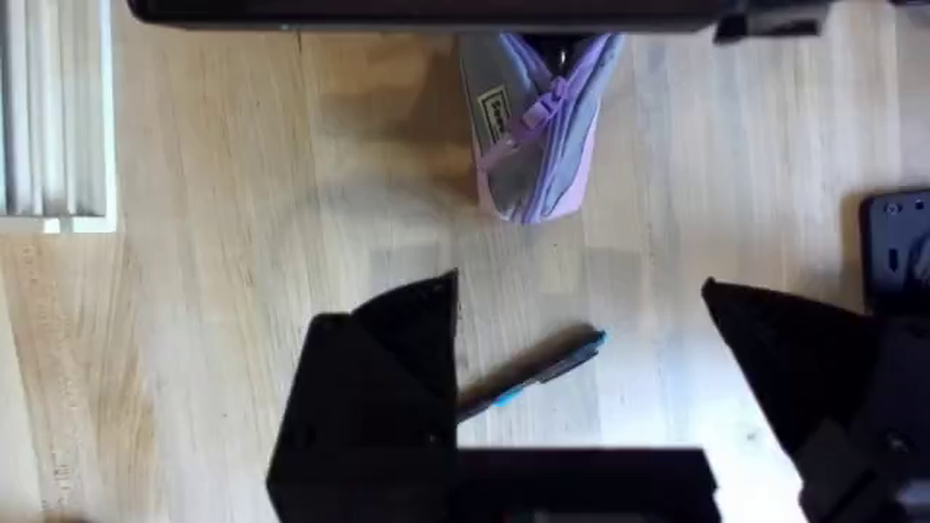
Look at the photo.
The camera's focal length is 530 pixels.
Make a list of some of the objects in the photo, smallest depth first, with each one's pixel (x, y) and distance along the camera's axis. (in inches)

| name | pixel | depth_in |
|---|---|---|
| gray purple pencil case | [534, 115] | 11.0 |
| white plastic tray | [57, 147] | 13.9 |
| black smartphone | [894, 227] | 14.6 |
| blue pen | [581, 349] | 14.9 |

